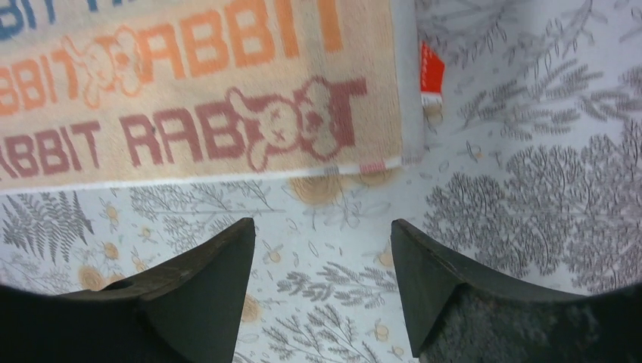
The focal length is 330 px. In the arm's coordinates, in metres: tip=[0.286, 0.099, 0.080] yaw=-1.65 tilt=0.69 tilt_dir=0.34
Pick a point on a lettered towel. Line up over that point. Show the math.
Lettered towel: pixel (166, 91)
Spot straight below the gripper: (361, 182)
Error right in the picture ≈ -0.156 m
Error up in the picture ≈ 0.061 m
Picture right, in the arm's axes = (cos(yaw), sin(yaw)) = (cos(-1.65), sin(-1.65)) = (-0.079, -0.997)
Picture up, in the arm's axes = (-sin(yaw), cos(yaw)) = (0.997, -0.079)
Move = error right * picture right + error up * picture up = -0.156 * (-0.079, -0.997) + 0.061 * (0.997, -0.079) = (0.073, 0.151) m
New position = tip + move = (0.286, 0.099) + (0.073, 0.151) = (0.359, 0.250) m
Length of the move = sqrt(0.073^2 + 0.151^2) = 0.168 m
Lined up to begin with (within 0.02 m)? 0.168 >= 0.02, so no
